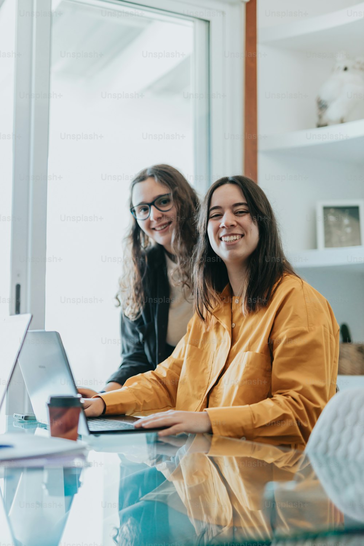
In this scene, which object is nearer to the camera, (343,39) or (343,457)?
(343,457)

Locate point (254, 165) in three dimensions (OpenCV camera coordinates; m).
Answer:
(0.36, -0.53, 2.66)

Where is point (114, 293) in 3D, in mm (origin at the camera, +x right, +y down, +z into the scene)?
(-333, 102, 2670)

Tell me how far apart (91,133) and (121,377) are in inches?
46.8

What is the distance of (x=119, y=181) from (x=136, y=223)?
0.41 meters

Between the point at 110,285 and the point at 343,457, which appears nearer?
the point at 343,457

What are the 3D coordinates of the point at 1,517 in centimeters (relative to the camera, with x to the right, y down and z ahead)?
(-24, 33, 73)

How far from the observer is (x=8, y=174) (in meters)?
2.38

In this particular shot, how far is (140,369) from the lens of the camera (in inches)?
87.5

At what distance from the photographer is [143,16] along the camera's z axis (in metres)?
2.68

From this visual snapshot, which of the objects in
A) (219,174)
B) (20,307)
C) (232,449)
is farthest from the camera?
(219,174)

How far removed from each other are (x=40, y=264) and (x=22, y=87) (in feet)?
2.56

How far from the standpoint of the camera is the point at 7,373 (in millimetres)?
1321

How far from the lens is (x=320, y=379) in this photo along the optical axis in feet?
4.54

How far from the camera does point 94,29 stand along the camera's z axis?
2.67 meters

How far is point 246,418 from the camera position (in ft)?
4.31

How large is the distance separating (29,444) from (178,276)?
4.07 feet

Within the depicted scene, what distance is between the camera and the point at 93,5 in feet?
8.56

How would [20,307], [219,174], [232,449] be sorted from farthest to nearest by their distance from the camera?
[219,174]
[20,307]
[232,449]

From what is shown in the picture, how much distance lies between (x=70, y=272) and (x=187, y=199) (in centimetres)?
67

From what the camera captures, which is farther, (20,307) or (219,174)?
(219,174)

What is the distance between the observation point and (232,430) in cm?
130

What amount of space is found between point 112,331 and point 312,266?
101 centimetres
